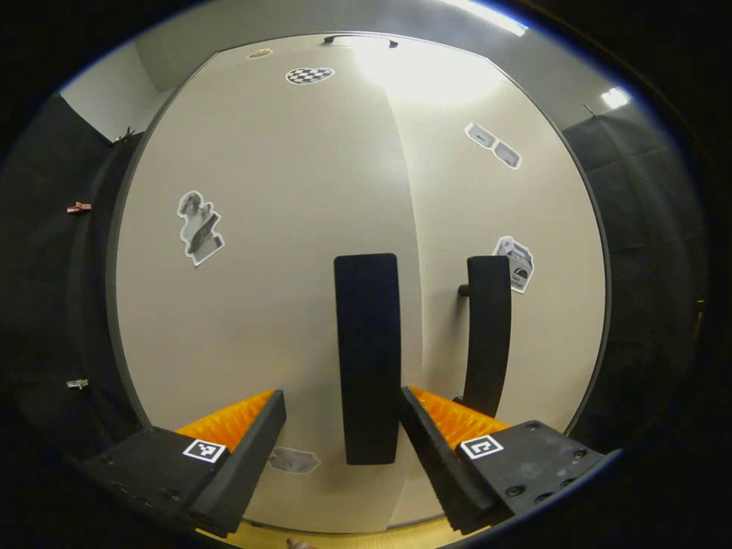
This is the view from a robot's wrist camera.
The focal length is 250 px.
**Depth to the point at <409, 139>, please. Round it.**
17 cm

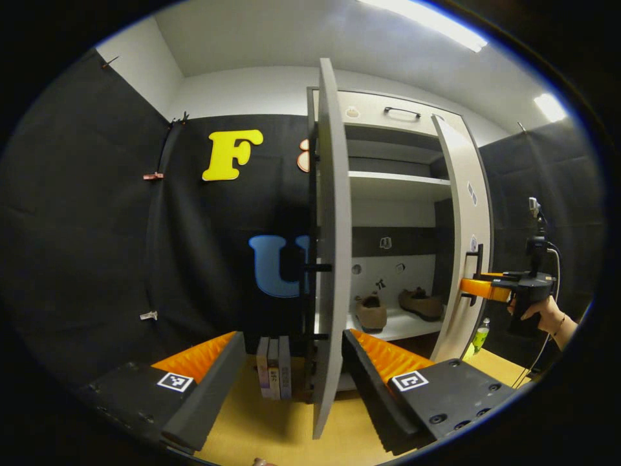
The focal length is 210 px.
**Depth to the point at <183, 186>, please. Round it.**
79 cm

